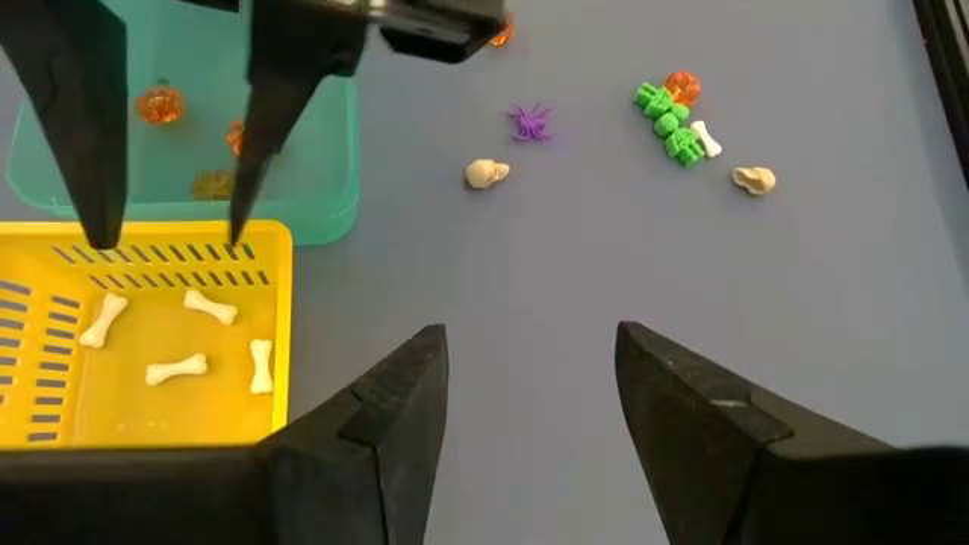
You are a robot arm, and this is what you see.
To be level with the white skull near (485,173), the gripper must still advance 17.5 centimeters.
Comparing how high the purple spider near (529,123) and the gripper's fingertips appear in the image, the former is higher.
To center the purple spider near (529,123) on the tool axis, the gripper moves 1.6 centimeters right and 3.5 centimeters up.
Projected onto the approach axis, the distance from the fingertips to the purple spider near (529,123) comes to 21.0 centimeters.
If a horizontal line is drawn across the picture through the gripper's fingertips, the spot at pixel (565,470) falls below it.
